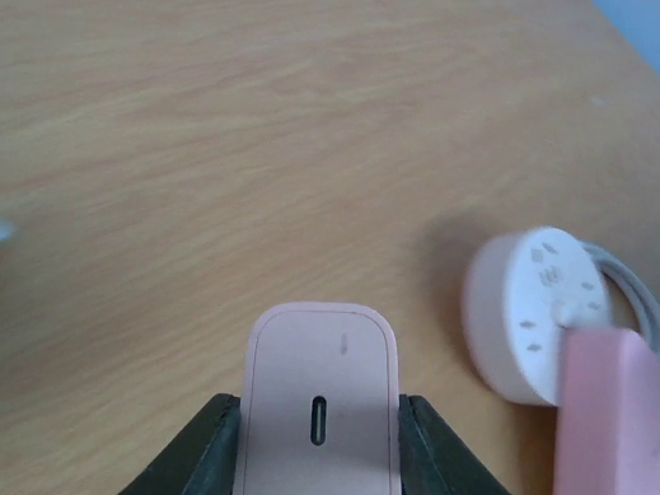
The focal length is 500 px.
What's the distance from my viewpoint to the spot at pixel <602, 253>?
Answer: ~0.390 m.
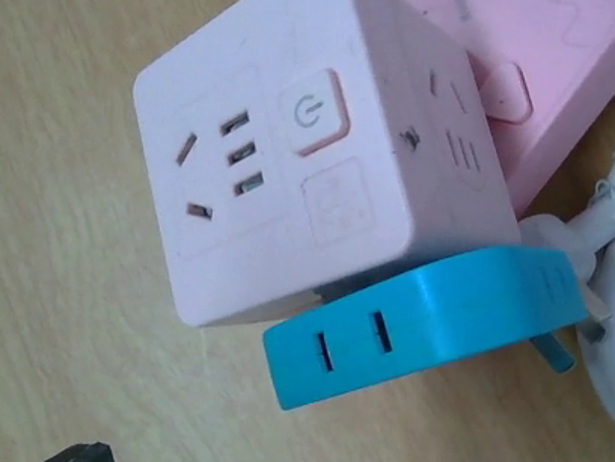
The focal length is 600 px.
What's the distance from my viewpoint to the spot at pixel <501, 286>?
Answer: ~0.098 m.
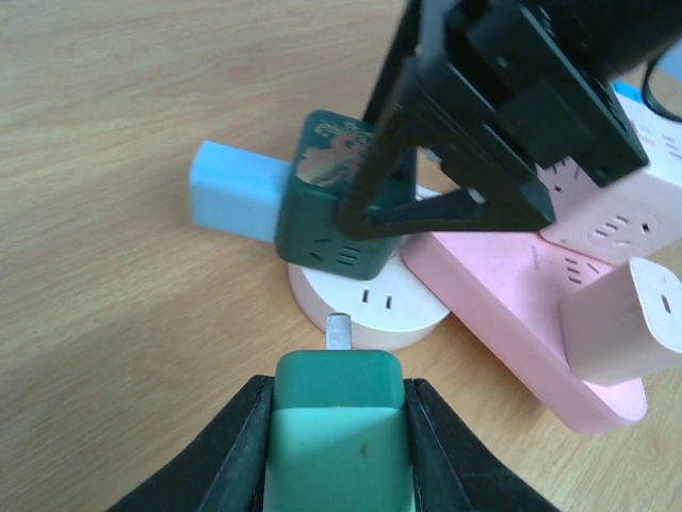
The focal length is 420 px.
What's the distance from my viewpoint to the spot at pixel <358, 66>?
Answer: ~0.375 m.
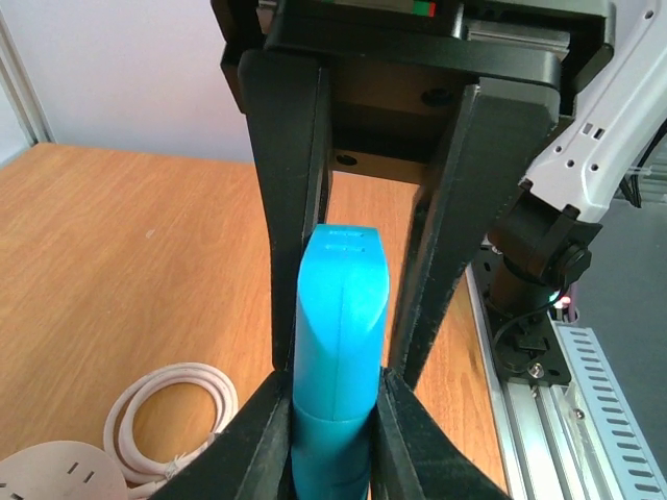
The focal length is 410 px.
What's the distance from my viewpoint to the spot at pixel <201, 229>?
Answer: ~0.547 m.
